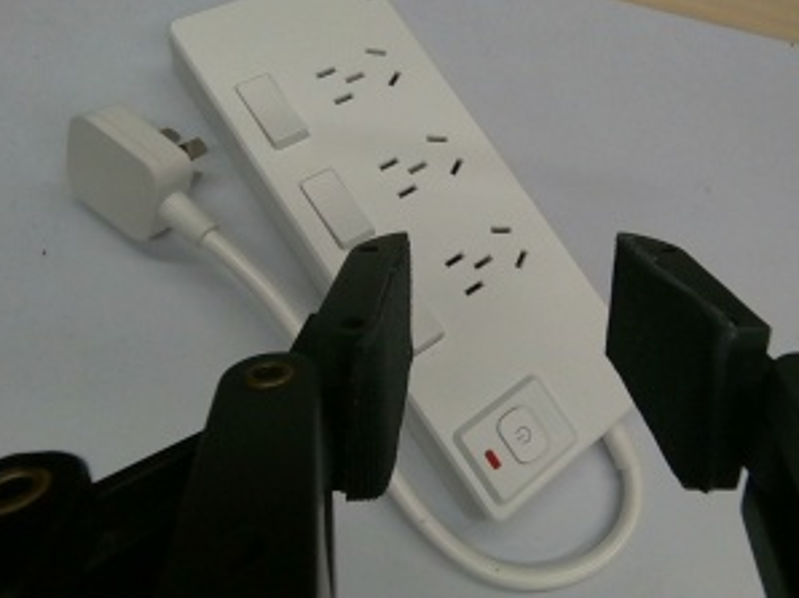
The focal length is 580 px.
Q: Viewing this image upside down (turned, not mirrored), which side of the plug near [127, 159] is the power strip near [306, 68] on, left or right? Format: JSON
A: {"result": "left"}
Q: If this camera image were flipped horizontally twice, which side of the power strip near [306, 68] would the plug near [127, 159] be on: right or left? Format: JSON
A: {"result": "left"}
